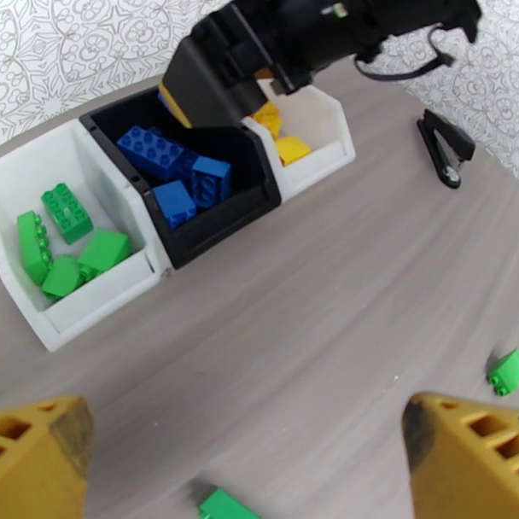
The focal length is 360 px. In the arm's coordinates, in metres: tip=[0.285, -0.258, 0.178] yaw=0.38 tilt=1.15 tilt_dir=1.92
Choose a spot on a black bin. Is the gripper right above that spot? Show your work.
Black bin: at (255, 195)
Where the gripper would land: (223, 460)
Gap right in the picture ≈ 0.022 m
Gap up in the picture ≈ 0.213 m
Picture right, in the arm's axes = (cos(yaw), sin(yaw)) = (cos(0.38), sin(0.38)) = (0.929, 0.371)
Picture up, in the arm's axes = (-sin(yaw), cos(yaw)) = (-0.371, 0.929)
Move = gap right · picture right + gap up · picture up = 0.022 · (0.929, 0.371) + 0.213 · (-0.371, 0.929) = (-0.059, 0.206) m
Target = tip + move = (0.285, -0.258) + (-0.059, 0.206) = (0.226, -0.052) m
Length of the move = √((-0.059)² + 0.206²) = 0.214 m
Lined up (within 0.02 m)? 0.214 ≥ 0.02, so no
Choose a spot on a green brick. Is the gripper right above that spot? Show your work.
Green brick: at (66, 212)
Where the gripper would land: (223, 460)
Gap right in the picture ≈ -0.158 m
Gap up in the picture ≈ 0.202 m
Picture right, in the arm's axes = (cos(yaw), sin(yaw)) = (cos(0.38), sin(0.38)) = (0.929, 0.371)
Picture up, in the arm's axes = (-sin(yaw), cos(yaw)) = (-0.371, 0.929)
Move = gap right · picture right + gap up · picture up = -0.158 · (0.929, 0.371) + 0.202 · (-0.371, 0.929) = (-0.222, 0.129) m
Target = tip + move = (0.285, -0.258) + (-0.222, 0.129) = (0.063, -0.129) m
Length of the move = √((-0.222)² + 0.129²) = 0.257 m
Lined up (within 0.02 m)? 0.257 ≥ 0.02, so no
